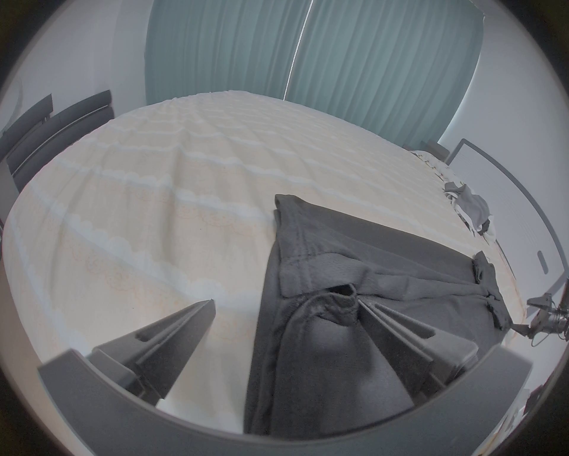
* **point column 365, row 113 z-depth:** 113 cm
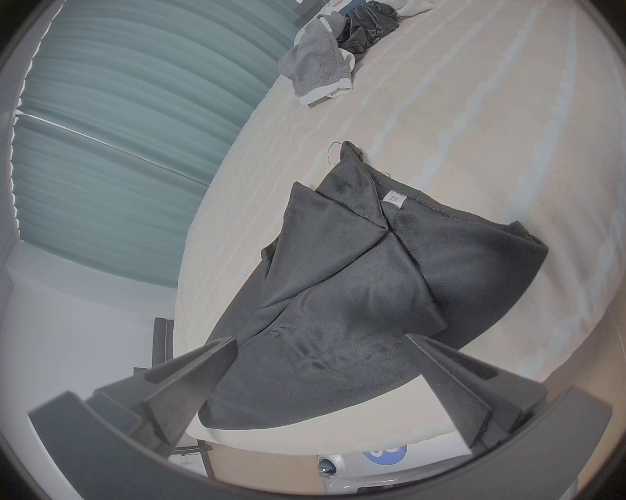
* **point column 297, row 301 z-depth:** 18 cm
